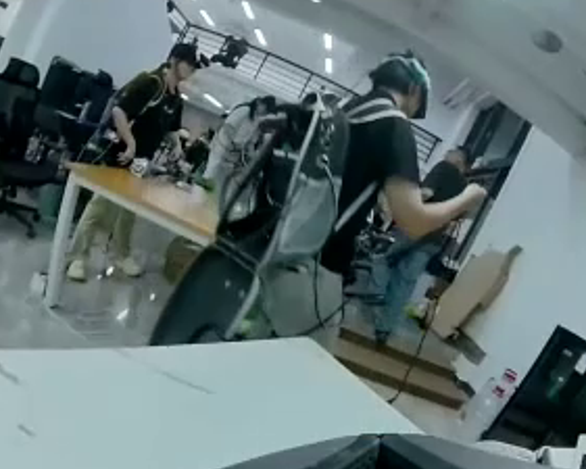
Q1. What's the spatial distance between the point at 336,305 and the point at 86,238 (m)?
A1. 1.83 meters.

Q2. What's the spatial distance between the point at 566,23 and the point at 320,399 (m)?
A2. 2.68 meters.

Q3. What's the spatial distance between the point at 149,115 and the point at 491,76 (m)?
A3. 2.70 meters.

Q4. The point at 86,238 closer than the point at 491,76?
A4. Yes.

Q5. Of the point at 149,90 and the point at 320,399, which is a longer way from the camera?
A5. The point at 149,90.

